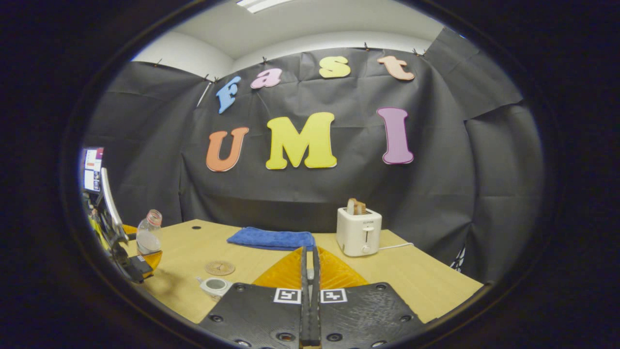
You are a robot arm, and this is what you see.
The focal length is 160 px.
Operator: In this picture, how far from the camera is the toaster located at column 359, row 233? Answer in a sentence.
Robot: The range from the camera to the toaster located at column 359, row 233 is 17 inches.
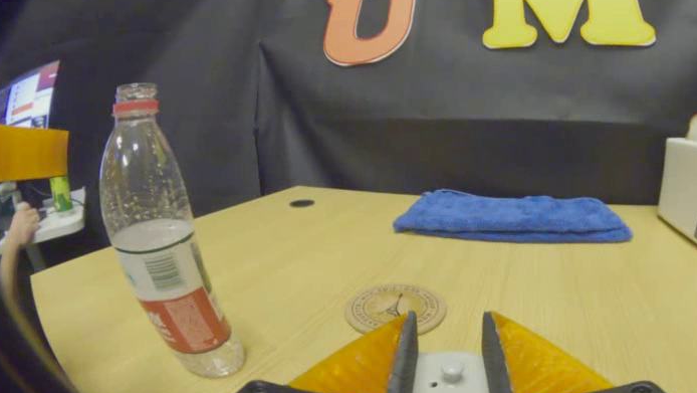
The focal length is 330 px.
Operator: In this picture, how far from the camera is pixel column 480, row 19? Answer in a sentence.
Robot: The range from the camera to pixel column 480, row 19 is 22 inches.
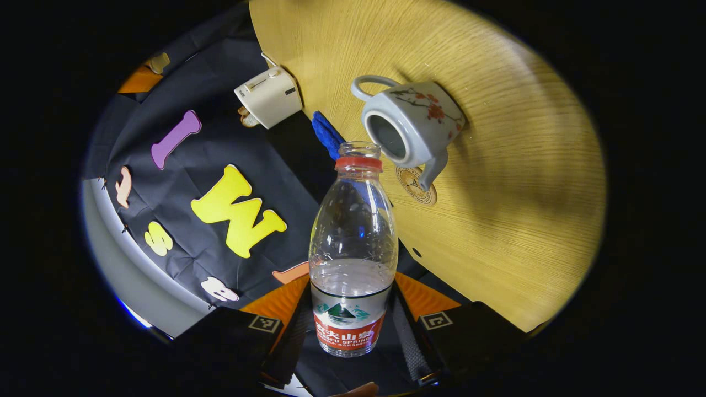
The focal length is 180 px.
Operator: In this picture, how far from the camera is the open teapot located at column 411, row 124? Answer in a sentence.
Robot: The range from the camera to the open teapot located at column 411, row 124 is 4 inches.
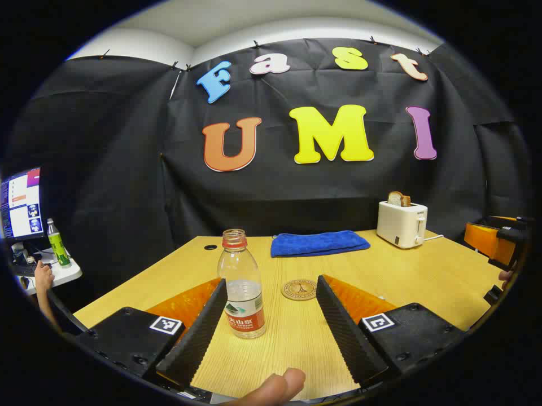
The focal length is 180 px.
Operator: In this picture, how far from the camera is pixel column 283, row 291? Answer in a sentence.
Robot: The range from the camera to pixel column 283, row 291 is 14 inches.
